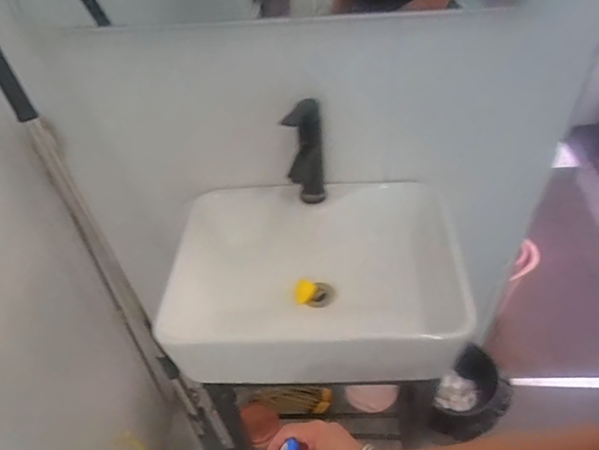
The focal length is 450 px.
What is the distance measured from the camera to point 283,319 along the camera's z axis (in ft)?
2.804

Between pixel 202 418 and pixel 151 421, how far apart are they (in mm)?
383

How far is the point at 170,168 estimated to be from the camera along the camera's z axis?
1024mm

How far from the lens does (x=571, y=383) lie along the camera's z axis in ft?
4.611

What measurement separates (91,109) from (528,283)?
1577 millimetres

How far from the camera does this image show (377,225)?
0.883 meters

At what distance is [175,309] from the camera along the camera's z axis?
0.835 meters

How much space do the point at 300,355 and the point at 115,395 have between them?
2.564 ft

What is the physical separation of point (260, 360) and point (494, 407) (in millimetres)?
770

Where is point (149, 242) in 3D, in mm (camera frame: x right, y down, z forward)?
(-355, 49, 1078)

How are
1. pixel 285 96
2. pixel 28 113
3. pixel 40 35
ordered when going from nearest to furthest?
pixel 28 113, pixel 40 35, pixel 285 96

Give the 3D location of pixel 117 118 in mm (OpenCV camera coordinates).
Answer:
(-356, -202, 927)

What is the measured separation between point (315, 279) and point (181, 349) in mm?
305

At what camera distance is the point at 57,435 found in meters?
1.066

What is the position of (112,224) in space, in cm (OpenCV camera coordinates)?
(-41.8, 0.5, 102.5)

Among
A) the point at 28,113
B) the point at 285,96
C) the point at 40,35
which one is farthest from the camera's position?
the point at 285,96

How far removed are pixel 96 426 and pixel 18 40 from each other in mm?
921

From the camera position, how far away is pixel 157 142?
0.978 metres

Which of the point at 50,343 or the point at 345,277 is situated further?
the point at 50,343

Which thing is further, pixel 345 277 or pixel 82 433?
pixel 82 433

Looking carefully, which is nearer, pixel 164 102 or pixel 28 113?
pixel 28 113

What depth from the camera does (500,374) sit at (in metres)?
1.150

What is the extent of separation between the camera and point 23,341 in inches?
37.98
